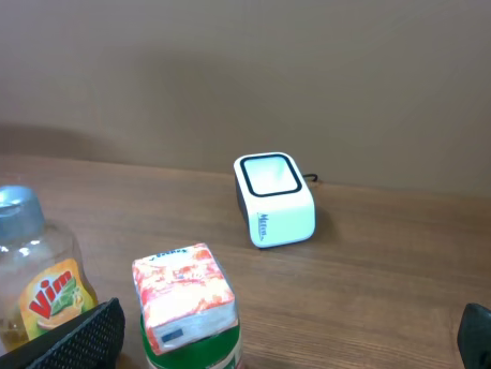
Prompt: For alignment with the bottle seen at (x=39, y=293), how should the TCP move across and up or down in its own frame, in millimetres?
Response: Move the gripper 170 millimetres to the left and 87 millimetres down.

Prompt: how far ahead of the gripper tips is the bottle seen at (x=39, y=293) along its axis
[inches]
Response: It's 4.3 inches.

